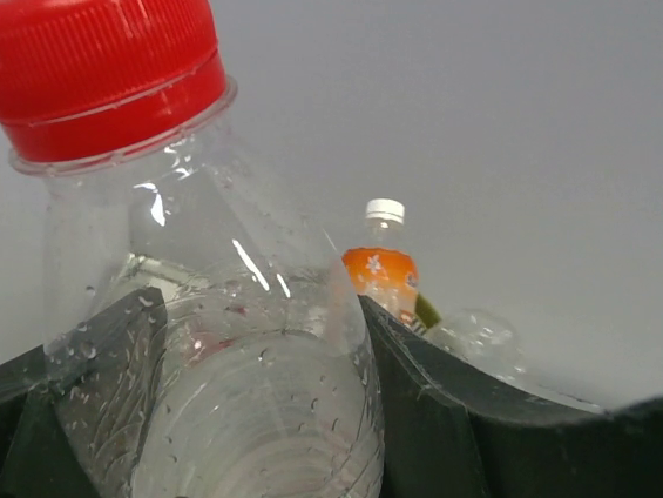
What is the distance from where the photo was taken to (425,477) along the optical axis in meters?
0.07

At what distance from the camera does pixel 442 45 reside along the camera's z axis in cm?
42.6

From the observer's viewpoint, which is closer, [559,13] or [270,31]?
[559,13]

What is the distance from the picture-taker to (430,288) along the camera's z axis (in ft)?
2.16

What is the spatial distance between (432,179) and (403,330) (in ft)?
1.42

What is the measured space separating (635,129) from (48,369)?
1.584ft

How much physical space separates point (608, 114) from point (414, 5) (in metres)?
0.18

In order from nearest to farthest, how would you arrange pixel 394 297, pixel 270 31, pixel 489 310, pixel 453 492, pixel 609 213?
pixel 453 492 < pixel 394 297 < pixel 270 31 < pixel 609 213 < pixel 489 310

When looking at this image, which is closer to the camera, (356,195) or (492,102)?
(492,102)

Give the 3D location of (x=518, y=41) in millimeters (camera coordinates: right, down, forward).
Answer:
(145, -163, 415)

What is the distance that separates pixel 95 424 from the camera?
87 millimetres

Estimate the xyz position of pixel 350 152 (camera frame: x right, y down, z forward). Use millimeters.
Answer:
(17, -98, 521)

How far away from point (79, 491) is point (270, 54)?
43.2cm

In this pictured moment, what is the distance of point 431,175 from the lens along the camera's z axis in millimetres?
523

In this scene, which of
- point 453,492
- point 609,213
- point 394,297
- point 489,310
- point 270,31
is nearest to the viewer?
point 453,492

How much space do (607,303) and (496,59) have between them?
33.4 centimetres

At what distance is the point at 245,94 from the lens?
1.617ft

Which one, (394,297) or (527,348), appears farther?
(527,348)

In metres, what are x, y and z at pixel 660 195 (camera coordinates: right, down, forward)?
(0.290, -0.048, 0.485)

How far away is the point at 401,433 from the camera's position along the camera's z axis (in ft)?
0.29

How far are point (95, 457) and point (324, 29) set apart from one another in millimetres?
412

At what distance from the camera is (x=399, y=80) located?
45.2 cm

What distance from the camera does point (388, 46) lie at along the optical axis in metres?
0.43
